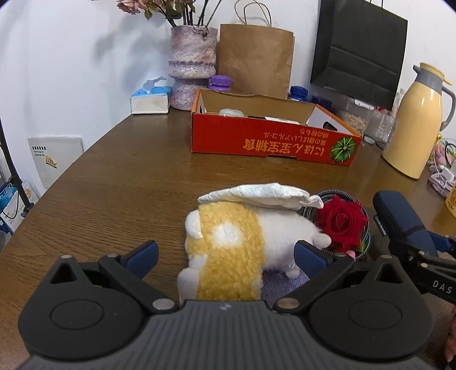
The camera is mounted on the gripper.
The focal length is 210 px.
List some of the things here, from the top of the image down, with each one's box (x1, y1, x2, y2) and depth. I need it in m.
brown paper bag: [218, 24, 294, 99], 0.484 m
marbled ceramic vase: [168, 25, 218, 111], 0.450 m
purple lid jar: [209, 75, 231, 91], 0.489 m
tissue pack: [130, 77, 172, 114], 0.483 m
blue lid jar: [288, 86, 308, 102], 0.543 m
red cardboard box: [191, 89, 361, 166], 0.332 m
clear plastic food container: [335, 96, 374, 135], 0.512 m
yellow white plush toy: [177, 183, 331, 303], 0.141 m
red fabric rose: [315, 195, 368, 253], 0.178 m

